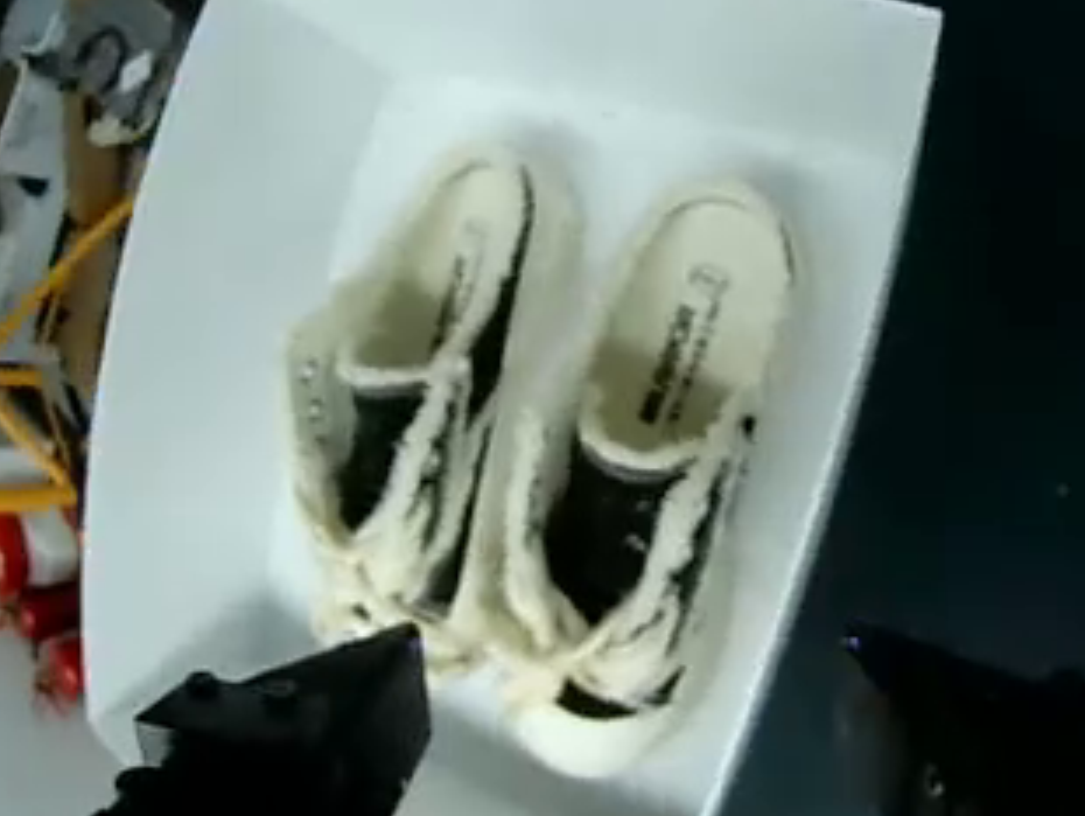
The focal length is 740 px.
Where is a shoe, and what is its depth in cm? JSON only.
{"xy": [621, 478], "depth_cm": 25.5}
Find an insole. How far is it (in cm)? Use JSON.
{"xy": [691, 330], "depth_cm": 29.9}
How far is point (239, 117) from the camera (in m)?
0.296
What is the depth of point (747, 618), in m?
0.318
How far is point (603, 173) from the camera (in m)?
0.342
